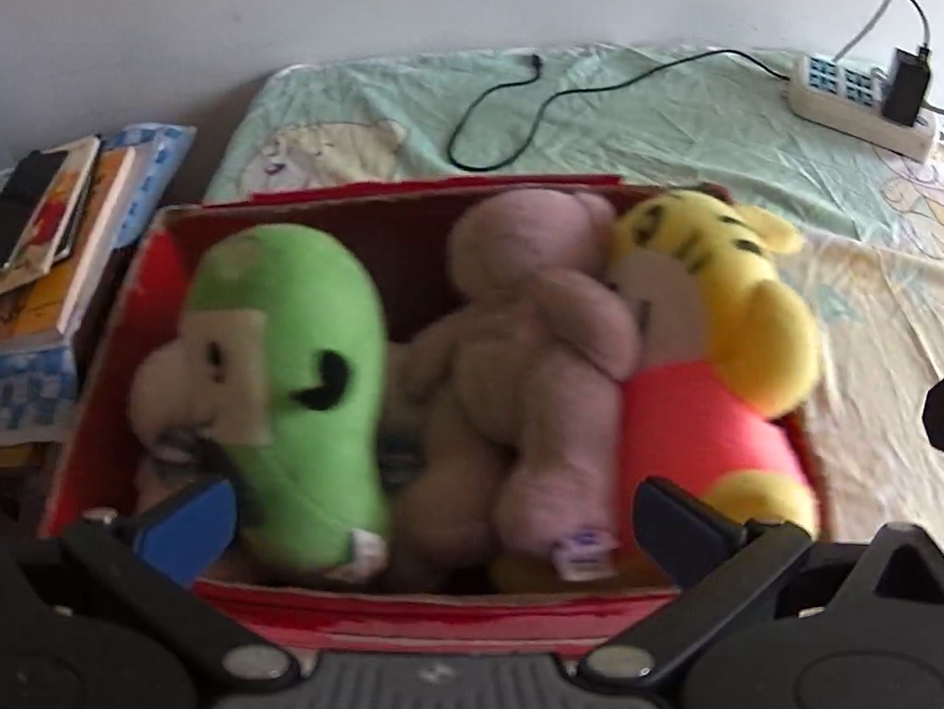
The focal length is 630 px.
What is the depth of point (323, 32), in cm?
61.8
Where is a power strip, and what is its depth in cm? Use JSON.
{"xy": [831, 93], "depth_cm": 49.4}
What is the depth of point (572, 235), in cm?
24.0
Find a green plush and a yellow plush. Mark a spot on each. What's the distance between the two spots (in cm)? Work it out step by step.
Green plush: at (280, 319), depth ≈ 19.6 cm
Yellow plush: at (729, 357), depth ≈ 20.3 cm
Gap in the image plane ≈ 15.3 cm
Depth gap = 20.3 - 19.6 = 0.7 cm
Straight-line distance = √(gap in the image plane² + depth gap²) = √(15.3² + 0.7²) = 15.3 cm
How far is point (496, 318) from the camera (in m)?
0.24
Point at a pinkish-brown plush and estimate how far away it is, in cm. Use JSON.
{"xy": [521, 372], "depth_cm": 21.9}
